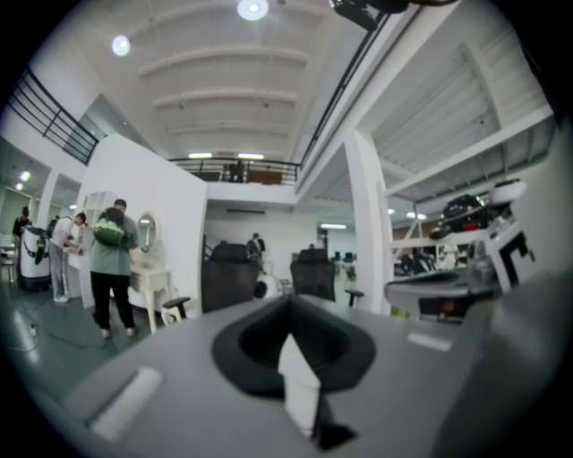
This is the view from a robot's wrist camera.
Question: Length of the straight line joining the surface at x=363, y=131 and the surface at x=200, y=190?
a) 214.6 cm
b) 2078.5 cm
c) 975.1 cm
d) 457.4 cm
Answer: a

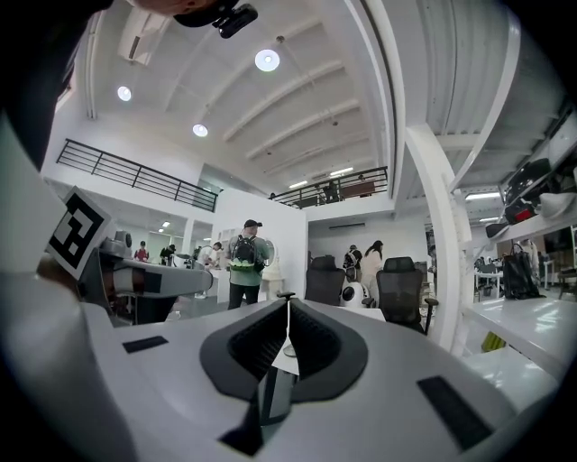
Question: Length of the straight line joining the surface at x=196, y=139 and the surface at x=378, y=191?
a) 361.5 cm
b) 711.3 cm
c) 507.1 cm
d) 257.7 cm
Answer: b

